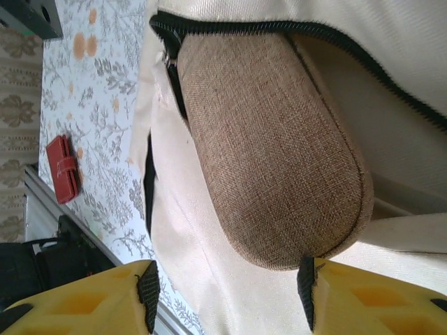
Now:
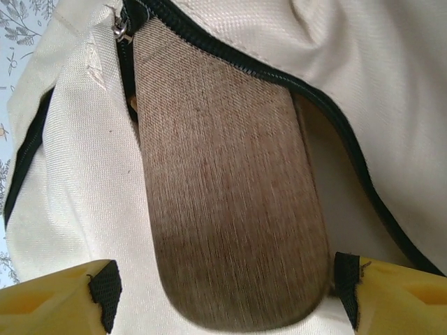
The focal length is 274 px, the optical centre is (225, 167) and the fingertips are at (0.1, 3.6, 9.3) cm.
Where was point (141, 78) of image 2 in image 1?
[183, 89]
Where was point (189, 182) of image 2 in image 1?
[221, 145]
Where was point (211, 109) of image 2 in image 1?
[223, 84]
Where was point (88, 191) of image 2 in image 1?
[186, 193]
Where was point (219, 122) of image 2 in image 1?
[230, 91]
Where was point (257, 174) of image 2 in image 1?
[265, 116]
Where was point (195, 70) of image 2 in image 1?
[209, 64]
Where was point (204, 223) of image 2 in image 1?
[236, 171]
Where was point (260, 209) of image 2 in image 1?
[275, 144]
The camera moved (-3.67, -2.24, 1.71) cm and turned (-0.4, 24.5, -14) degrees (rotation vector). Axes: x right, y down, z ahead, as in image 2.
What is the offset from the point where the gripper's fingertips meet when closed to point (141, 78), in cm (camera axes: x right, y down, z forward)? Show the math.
Same point in image 1: (183, 89)
Lens distortion: small
Without the rotation = (183, 89) rotated by (0.4, -24.5, 14) degrees = (73, 49)
Parallax in x = 73 - 141 = -68 px
Pixels from centre = 73 - 225 = -152 px
Depth = (focal length * move right - pixels from centre * move ahead) / parallax = (274 * (-3.67) - (-152) * 1.71) / (-68) = (-1005.58 - (-259.92)) / (-68) = -745.66 / (-68) = 11.0 cm
Right of the camera = (x - centre x) * depth / focal length = (141 - 225) * 11.0 / 274 = -3.4 cm
Down from the camera = (y - centre y) * depth / focal length = (78 - 167) * 11.0 / 274 = -3.6 cm
Offset = (right, down, depth) - fingertips = (-3.4, -3.6, 11.0) - (0.1, 3.6, 9.3) = (-3.5, -7.2, 1.7) cm
Between the fingers? no
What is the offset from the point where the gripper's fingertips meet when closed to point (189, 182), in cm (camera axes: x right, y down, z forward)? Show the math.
Same point in image 1: (221, 145)
Lens distortion: small
Without the rotation = (221, 145) rotated by (0.4, -24.5, 14) degrees = (103, 125)
Parallax in x = 103 - 189 = -86 px
Pixels from centre = 103 - 225 = -122 px
Depth = (focal length * move right - pixels from centre * move ahead) / parallax = (274 * (-3.67) - (-122) * 1.71) / (-86) = (-1005.58 - (-208.62)) / (-86) = -796.96 / (-86) = 9.3 cm
Right of the camera = (x - centre x) * depth / focal length = (189 - 225) * 9.3 / 274 = -1.2 cm
Down from the camera = (y - centre y) * depth / focal length = (182 - 167) * 9.3 / 274 = 0.5 cm
Offset = (right, down, depth) - fingertips = (-1.2, 0.5, 9.3) - (0.1, 3.6, 9.3) = (-1.3, -3.1, 0.0) cm
Between the fingers? no
